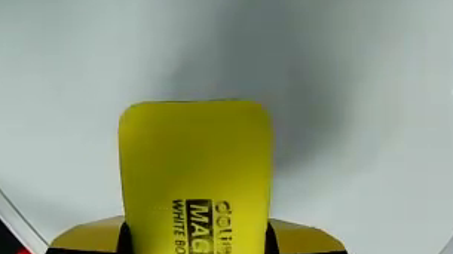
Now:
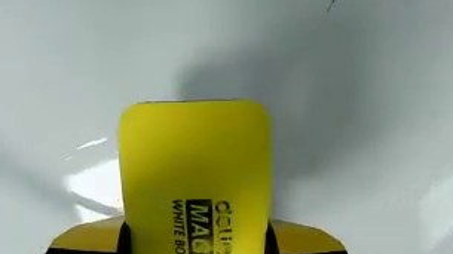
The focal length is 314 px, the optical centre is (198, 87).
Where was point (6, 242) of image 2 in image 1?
hidden
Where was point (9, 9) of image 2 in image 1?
out of view
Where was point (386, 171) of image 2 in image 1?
out of view
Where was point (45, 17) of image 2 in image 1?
out of view
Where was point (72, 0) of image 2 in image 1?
out of view
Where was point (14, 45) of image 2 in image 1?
out of view
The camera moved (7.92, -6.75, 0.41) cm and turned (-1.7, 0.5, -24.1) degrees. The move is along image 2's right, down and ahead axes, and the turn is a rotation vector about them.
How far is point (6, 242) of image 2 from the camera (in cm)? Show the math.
In image 1: hidden, so can't triangulate
Estimated depth ≈ 16.1 cm
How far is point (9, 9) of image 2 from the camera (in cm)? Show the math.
In image 1: out of view, so can't triangulate
Estimated depth ≈ 16.5 cm
